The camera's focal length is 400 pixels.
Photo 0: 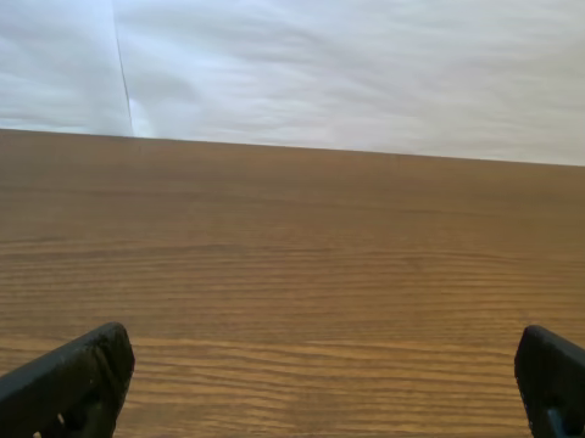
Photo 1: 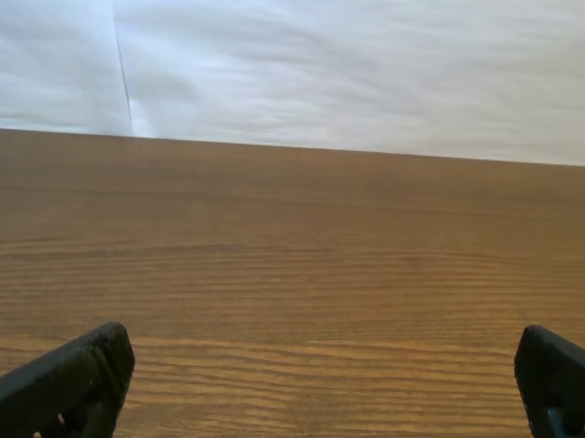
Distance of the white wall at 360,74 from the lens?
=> ~22in
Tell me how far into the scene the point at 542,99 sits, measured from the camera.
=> ~23in
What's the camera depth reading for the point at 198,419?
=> ~10in
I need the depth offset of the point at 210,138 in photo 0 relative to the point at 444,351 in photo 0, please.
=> ~13in
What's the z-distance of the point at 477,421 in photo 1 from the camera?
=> ~10in
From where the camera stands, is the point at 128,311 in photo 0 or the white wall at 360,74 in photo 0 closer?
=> The point at 128,311 in photo 0
